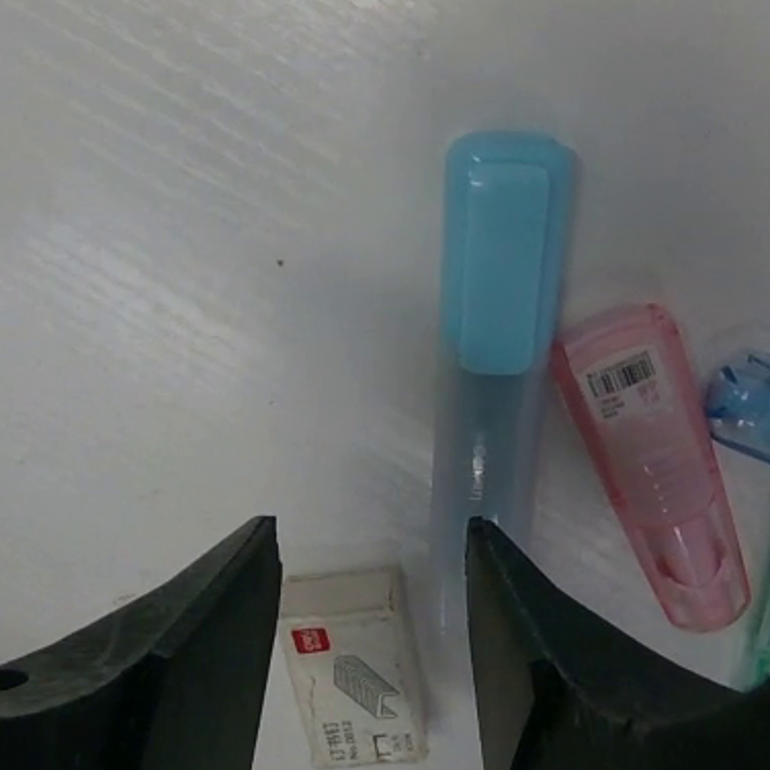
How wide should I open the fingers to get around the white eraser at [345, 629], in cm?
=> I'd estimate 3.2 centimetres.
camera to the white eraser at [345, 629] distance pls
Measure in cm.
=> Around 19.4 centimetres.
